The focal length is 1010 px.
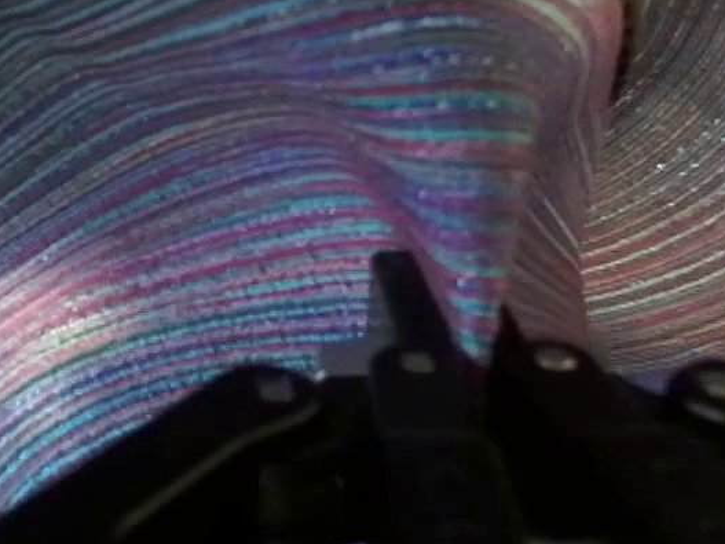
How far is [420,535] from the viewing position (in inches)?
3.62

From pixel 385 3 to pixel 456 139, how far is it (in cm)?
2.6

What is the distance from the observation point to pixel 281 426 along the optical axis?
0.382ft

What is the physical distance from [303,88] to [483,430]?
0.292ft

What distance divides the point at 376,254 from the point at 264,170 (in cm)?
2.8

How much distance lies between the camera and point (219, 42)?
18.2 cm

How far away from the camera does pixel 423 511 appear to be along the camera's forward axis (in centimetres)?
9.5

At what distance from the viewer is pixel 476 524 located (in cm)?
9.4

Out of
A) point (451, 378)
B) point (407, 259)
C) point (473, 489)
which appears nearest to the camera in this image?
point (473, 489)

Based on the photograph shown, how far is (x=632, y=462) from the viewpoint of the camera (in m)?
0.10

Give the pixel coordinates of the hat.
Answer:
(125, 262)

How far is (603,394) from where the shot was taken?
0.414 ft

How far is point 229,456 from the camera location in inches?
4.30

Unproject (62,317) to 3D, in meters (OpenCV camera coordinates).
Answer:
(-0.056, 0.009, 0.184)

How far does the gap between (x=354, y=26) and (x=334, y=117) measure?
1.6 cm

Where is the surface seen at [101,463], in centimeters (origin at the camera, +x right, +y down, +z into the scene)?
(-2.8, 2.0, 10.7)

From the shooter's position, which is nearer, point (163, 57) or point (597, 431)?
point (597, 431)

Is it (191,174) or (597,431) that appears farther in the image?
(191,174)
